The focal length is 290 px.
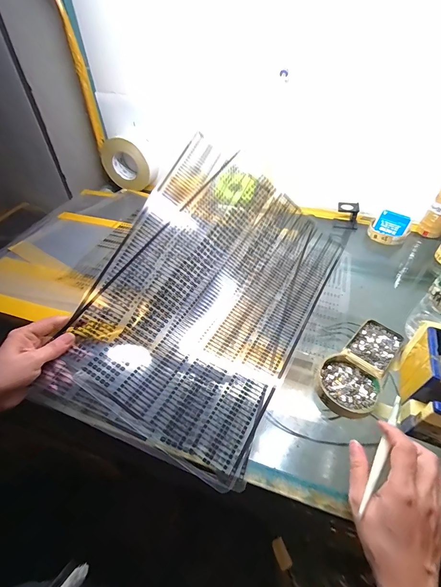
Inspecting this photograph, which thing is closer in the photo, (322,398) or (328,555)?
(322,398)

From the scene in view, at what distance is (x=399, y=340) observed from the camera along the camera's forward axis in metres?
0.44

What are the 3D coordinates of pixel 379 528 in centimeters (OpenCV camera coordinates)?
(14.5, 21.3, 25.9)

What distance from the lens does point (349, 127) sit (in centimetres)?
74.5

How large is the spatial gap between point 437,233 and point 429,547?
24.47 inches

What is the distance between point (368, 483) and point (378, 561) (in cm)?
5.9

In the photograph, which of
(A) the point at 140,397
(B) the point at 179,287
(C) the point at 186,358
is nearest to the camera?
(A) the point at 140,397

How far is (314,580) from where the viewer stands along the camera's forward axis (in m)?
0.84

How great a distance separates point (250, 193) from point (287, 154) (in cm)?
33.5

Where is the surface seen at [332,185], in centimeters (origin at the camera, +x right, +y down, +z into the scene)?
(31.4, -30.3, 79.9)

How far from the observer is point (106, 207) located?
0.80 m

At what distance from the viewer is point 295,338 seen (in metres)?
0.45

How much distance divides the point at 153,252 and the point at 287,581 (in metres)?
1.05

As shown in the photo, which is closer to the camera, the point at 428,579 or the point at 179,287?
the point at 428,579

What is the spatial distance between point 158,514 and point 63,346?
15.32 inches

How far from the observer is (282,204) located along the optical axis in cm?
57.0

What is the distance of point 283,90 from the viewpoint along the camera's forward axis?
0.72 m

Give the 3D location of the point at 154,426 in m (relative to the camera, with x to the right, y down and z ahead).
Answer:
(-0.081, 0.163, 0.349)

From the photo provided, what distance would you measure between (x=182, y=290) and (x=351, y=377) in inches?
11.04

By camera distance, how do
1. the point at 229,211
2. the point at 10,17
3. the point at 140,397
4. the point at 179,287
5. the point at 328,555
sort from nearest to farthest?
1. the point at 140,397
2. the point at 179,287
3. the point at 229,211
4. the point at 10,17
5. the point at 328,555

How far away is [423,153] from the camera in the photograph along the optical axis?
69.5cm

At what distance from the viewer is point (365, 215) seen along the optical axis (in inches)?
28.63

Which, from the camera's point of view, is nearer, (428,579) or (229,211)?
(428,579)
